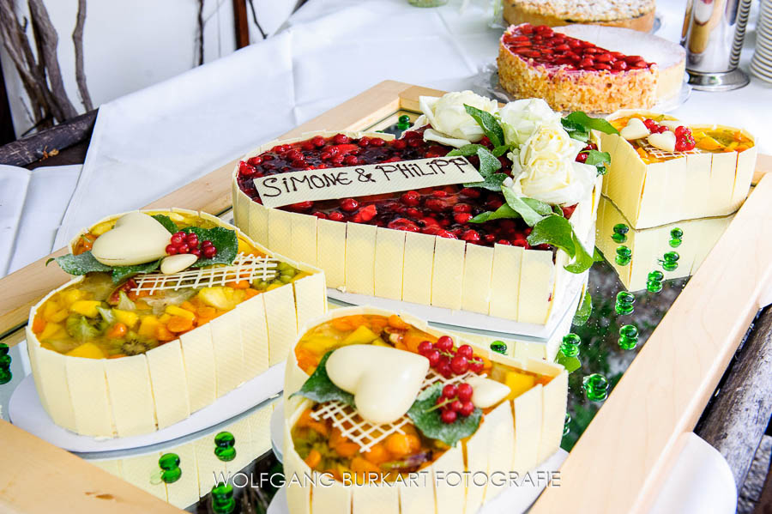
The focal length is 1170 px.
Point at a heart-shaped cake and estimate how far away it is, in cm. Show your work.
Pixel: (163, 323)
Endpoints: (34, 371), (310, 266)
Size in pixels = √((310 - 34)² + (371 - 266)²) = 295 px
Actual size ≈ 24.2 cm
Distance from the camera = focal length · actual size / size in pixels = 1170 · 24.2 / 295 = 96.0 cm
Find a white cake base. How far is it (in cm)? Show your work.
Pixel: (196, 423)
Endpoints: (13, 423), (280, 392)
Size in pixels = √((280 - 13)² + (423 - 392)²) = 269 px
Actual size ≈ 21.9 cm
Distance from the camera = focal length · actual size / size in pixels = 1170 · 21.9 / 269 = 95.3 cm
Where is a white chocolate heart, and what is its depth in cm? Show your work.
Pixel: (378, 379)
Endpoints: (327, 362), (418, 392)
Size in pixels = √((418 - 327)² + (392 - 362)²) = 96 px
Actual size ≈ 6.9 cm
Distance from the camera = focal length · actual size / size in pixels = 1170 · 6.9 / 96 = 84.1 cm
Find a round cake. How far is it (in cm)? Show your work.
Pixel: (588, 66)
Endpoints: (497, 59), (683, 73)
Size in pixels = √((683 - 497)² + (73 - 59)²) = 187 px
Actual size ≈ 24.4 cm
Distance from the camera = focal length · actual size / size in pixels = 1170 · 24.4 / 187 = 152.7 cm
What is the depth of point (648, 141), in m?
1.223
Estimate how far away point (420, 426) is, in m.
0.820
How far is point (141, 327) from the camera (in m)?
0.935
